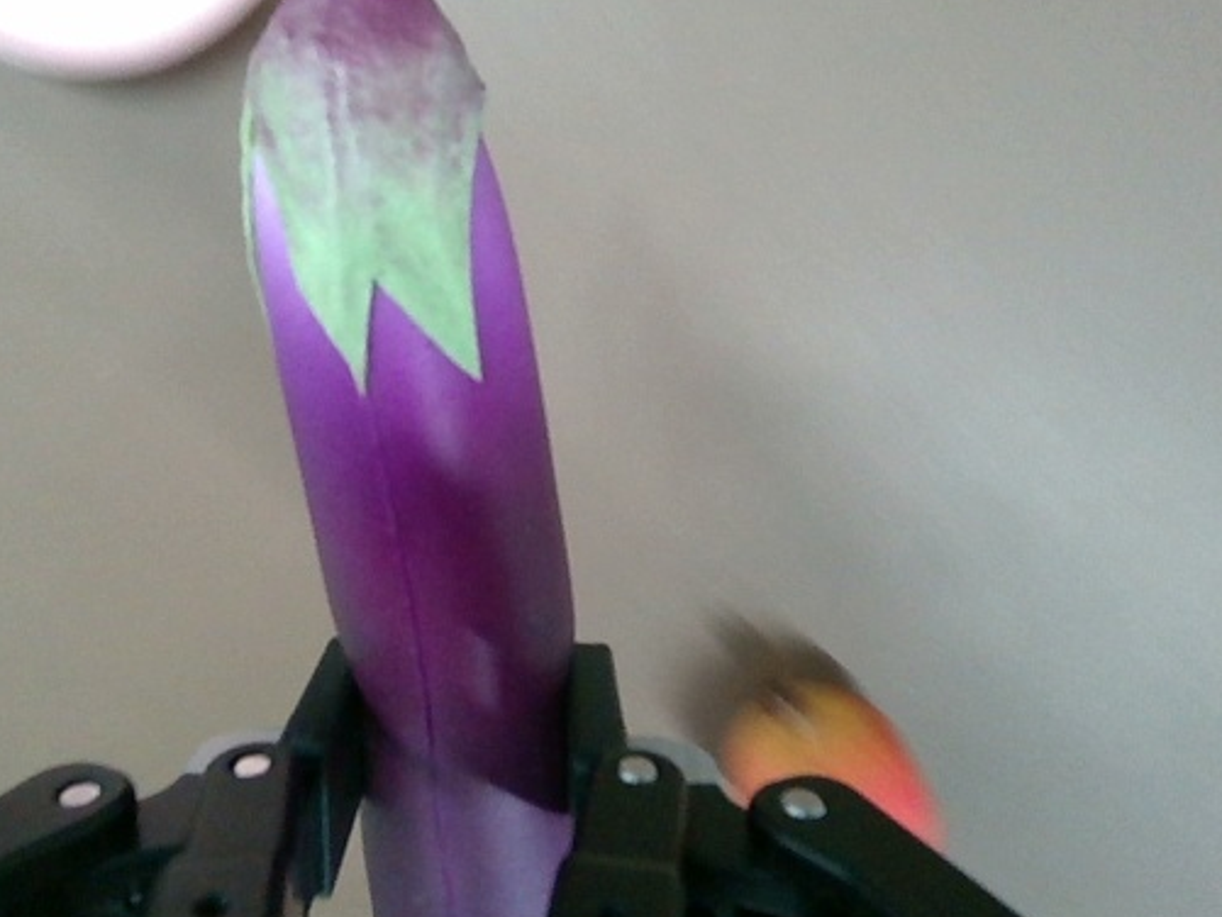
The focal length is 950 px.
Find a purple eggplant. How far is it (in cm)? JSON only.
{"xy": [381, 240], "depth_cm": 11.7}
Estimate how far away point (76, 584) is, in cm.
43.9
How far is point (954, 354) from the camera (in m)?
0.38
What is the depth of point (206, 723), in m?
0.45
